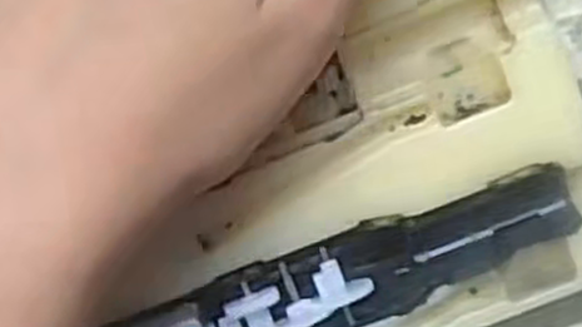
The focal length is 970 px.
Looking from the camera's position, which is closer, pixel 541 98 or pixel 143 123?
pixel 143 123

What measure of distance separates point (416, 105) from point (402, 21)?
20 millimetres

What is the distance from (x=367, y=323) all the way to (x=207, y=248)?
0.142 feet

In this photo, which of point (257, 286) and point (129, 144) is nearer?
point (129, 144)

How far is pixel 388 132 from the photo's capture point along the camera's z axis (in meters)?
0.235

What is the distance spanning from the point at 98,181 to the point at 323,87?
2.93 inches

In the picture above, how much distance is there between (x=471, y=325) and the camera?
237 mm

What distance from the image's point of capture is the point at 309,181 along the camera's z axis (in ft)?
0.777

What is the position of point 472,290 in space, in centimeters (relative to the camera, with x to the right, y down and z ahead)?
(4.4, 3.1, 23.6)

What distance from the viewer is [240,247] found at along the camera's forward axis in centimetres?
24.0

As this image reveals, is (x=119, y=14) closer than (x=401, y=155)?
Yes

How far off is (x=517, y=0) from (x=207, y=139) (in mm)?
88

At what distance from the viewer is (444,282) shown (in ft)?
0.773

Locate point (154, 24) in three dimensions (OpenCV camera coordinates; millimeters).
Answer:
(-26, -26, 187)

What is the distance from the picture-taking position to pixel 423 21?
0.773 feet

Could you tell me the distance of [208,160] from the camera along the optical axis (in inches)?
7.63

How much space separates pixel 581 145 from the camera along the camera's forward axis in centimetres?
23.2

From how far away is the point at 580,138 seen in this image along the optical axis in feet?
0.760

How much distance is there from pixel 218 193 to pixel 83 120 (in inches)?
2.25

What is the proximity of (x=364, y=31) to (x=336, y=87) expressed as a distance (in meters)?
0.015

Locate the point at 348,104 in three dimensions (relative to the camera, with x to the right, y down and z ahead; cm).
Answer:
(1.4, -1.4, 24.0)
